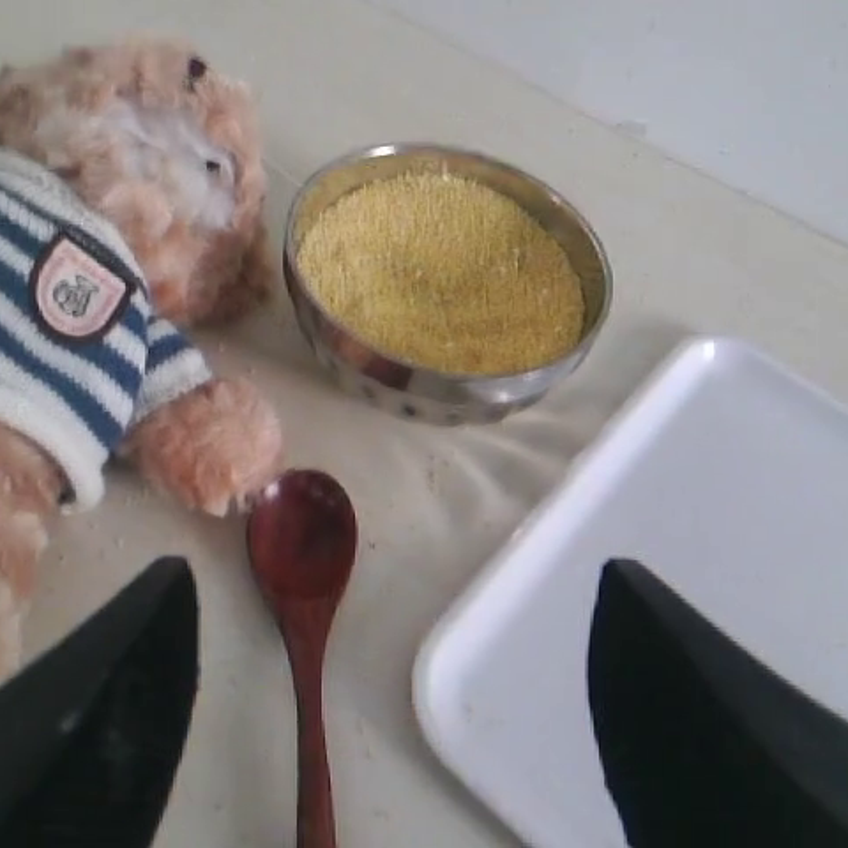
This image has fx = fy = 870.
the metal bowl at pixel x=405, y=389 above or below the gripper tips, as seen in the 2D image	Above.
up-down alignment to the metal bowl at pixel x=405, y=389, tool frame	Down 0.044 metres.
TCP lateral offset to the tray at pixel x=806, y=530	Right 0.179 metres.
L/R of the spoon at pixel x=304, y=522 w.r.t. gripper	Left.
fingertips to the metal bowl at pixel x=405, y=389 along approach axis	0.206 metres.
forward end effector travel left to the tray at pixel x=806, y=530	0.234 metres.
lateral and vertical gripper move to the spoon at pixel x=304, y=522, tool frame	Left 0.035 metres; down 0.090 metres.
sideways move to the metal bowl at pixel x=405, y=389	Right 0.003 metres.
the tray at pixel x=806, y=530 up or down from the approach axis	Down.
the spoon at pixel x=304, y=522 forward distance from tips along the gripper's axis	0.189 metres.
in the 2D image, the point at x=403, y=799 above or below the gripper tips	Below.
